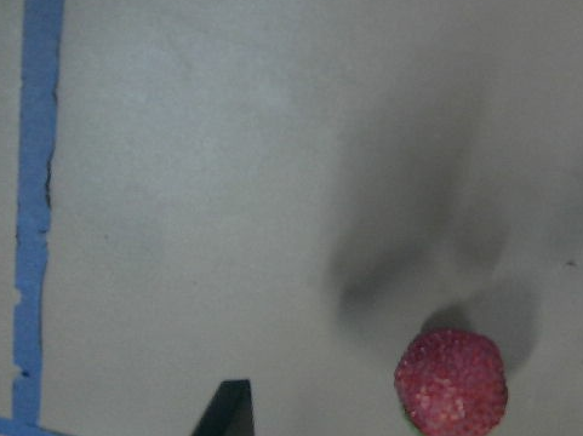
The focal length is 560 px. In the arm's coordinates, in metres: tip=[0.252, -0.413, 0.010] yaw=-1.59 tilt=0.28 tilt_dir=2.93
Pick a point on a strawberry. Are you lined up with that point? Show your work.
Strawberry: at (450, 373)
Going straight down, the gripper lands at: (420, 389)
Offset right in the picture ≈ 0.008 m
Offset up in the picture ≈ 0.011 m
Picture right, in the arm's axes = (cos(yaw), sin(yaw)) = (cos(-1.59), sin(-1.59)) = (-0.019, -1.000)
Picture up, in the arm's axes = (-sin(yaw), cos(yaw)) = (1.000, -0.019)
Move = offset right × picture right + offset up × picture up = 0.008 × (-0.019, -1.000) + 0.011 × (1.000, -0.019) = (0.011, -0.008) m
Goal = tip + move = (0.252, -0.413) + (0.011, -0.008) = (0.263, -0.421) m
Length of the move = √(0.011² + (-0.008)²) = 0.014 m
Lined up (within 0.02 m)? 0.014 < 0.02, so yes
